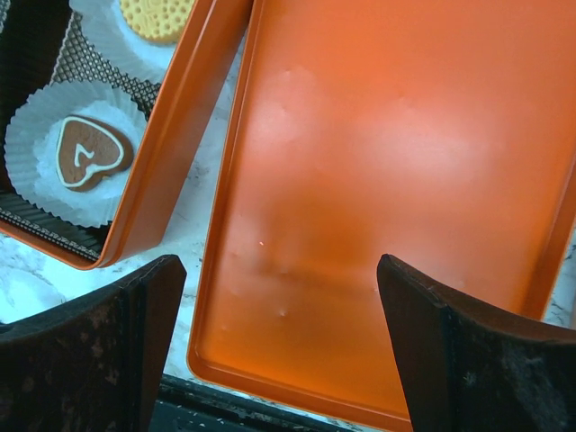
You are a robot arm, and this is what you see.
What's the depth of point 412,114 in this frame? (in cm) Number only.
20.9
At what distance from the camera does point 261,192 appear? (in cm) Number only.
22.4
Find the distance between point 412,114 and point 103,402. (in cm) Number only.
20.2
Depth comparison between point 328,241 and point 119,404: which is farther?
point 328,241
Not the pixel distance, the real one: how far is point 328,241 from point 549,144? (in cm) Number only.
14.1
point 103,402 further from lens than point 549,144
no
